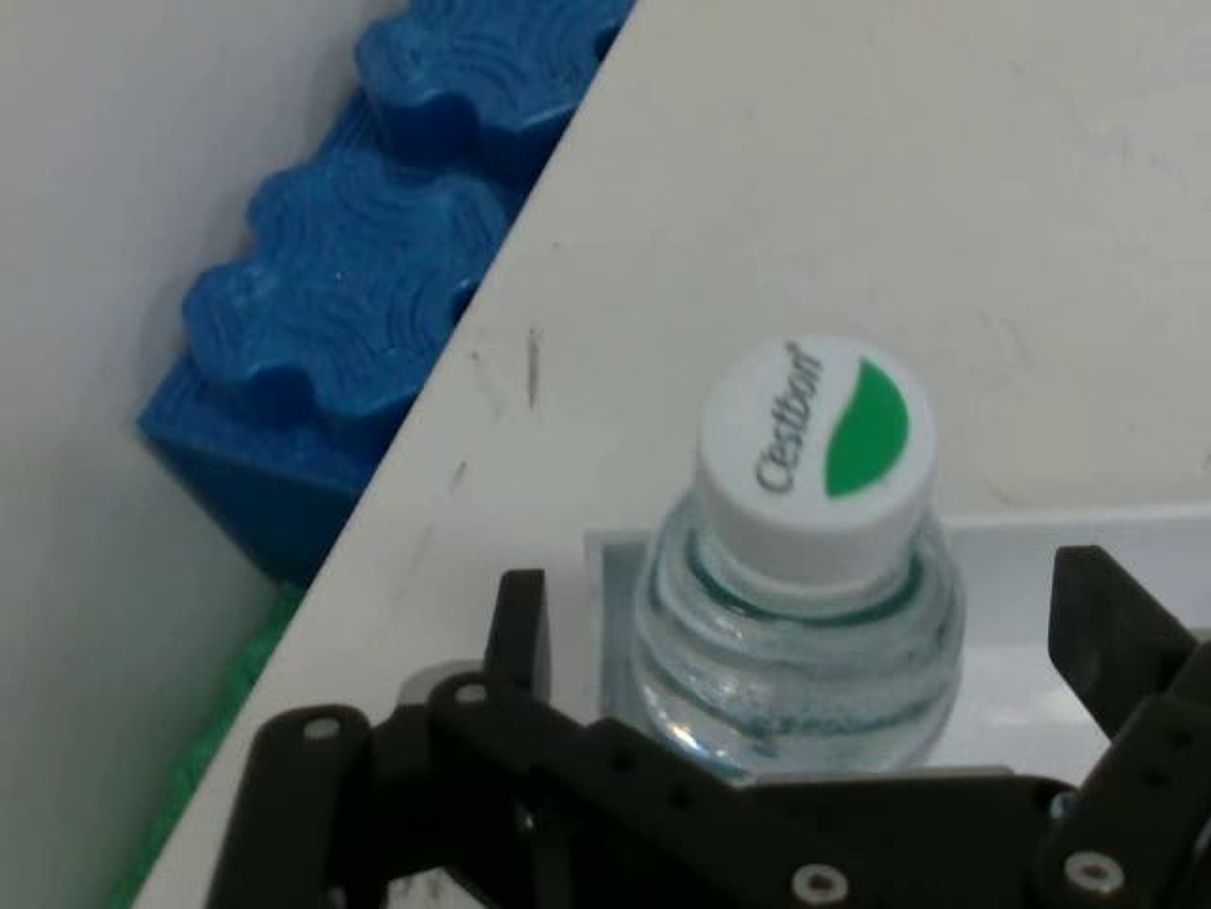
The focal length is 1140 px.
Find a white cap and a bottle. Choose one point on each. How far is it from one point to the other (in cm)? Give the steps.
White cap: pixel (818, 436), depth ≈ 14.8 cm
Bottle: pixel (801, 591), depth ≈ 15.6 cm
Offset in the image plane ≈ 2.1 cm
Depth offset = 15.6 - 14.8 = 0.8 cm
Total distance = sqrt(offset in the image plane^2 + depth offset^2) = sqrt(2.1^2 + 0.8^2) = 2.2 cm
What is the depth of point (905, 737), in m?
0.18
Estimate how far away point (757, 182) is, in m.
0.42
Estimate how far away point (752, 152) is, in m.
0.43
